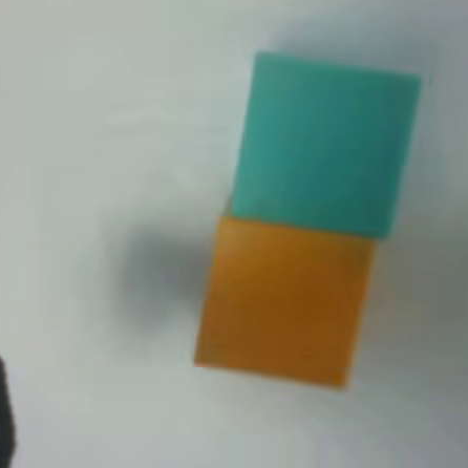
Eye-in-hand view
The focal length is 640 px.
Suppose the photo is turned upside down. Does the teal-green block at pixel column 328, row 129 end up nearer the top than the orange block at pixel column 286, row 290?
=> No.
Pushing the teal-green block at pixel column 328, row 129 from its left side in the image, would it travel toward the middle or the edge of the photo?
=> The edge.
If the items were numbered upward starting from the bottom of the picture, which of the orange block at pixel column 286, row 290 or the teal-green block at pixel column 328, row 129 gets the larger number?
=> The teal-green block.
